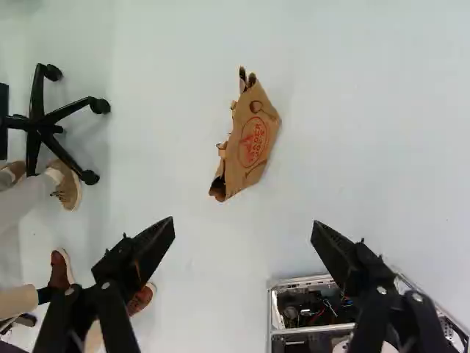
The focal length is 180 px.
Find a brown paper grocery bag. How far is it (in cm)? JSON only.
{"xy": [244, 154], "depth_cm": 60.3}
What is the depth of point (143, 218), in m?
0.960
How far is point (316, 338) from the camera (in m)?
0.466
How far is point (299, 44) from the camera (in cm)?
74.5
